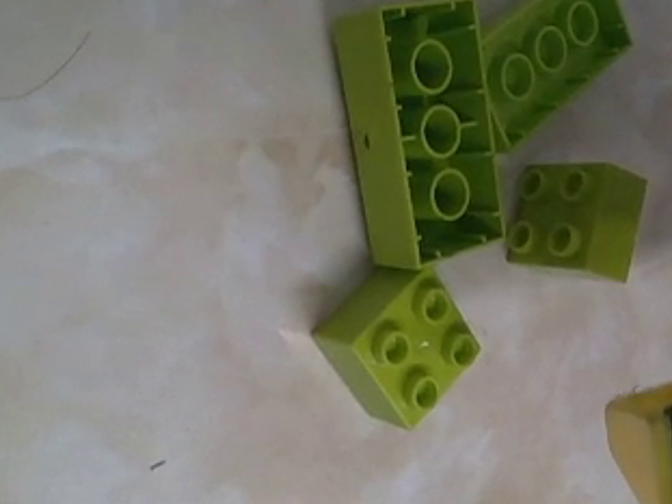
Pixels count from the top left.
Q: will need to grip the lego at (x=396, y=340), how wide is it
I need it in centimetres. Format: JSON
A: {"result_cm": 3.5}
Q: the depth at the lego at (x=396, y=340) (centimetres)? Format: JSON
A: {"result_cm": 21.6}
